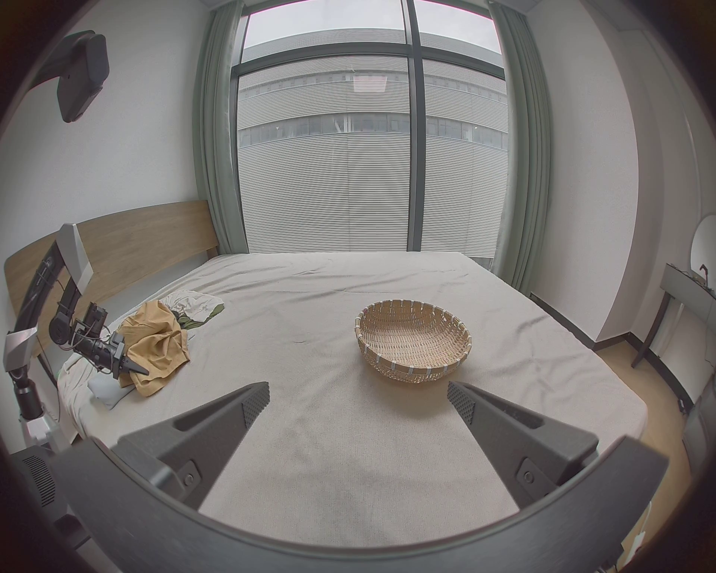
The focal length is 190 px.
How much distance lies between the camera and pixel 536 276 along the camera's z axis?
1.244m

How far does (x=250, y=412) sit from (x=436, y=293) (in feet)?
2.562

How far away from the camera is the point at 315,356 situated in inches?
17.96

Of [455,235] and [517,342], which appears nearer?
[517,342]

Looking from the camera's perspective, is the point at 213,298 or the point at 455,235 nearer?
the point at 213,298

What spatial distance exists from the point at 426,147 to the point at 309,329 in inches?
54.41

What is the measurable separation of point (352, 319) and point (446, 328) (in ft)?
0.915

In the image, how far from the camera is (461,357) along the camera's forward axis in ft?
1.060

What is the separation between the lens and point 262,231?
146.1 cm

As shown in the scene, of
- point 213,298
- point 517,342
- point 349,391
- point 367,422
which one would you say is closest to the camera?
point 367,422

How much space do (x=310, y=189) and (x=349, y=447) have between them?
151.6 centimetres

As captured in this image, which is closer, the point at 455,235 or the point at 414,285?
the point at 414,285

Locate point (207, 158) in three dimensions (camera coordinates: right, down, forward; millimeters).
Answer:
(-1138, -974, 1054)

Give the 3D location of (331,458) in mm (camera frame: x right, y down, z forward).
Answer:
(-41, 269, 242)

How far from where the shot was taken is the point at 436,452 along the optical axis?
0.237 meters

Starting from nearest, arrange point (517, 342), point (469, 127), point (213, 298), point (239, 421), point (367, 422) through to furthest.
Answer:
point (239, 421) → point (367, 422) → point (517, 342) → point (213, 298) → point (469, 127)

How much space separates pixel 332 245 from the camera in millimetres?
1506

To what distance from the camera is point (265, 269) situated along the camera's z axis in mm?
1058

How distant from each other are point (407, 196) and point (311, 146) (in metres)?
0.808

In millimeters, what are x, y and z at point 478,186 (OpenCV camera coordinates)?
(897, -749, 1195)

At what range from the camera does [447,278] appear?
0.901 meters

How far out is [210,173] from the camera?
3.632 feet

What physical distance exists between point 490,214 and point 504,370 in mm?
1364
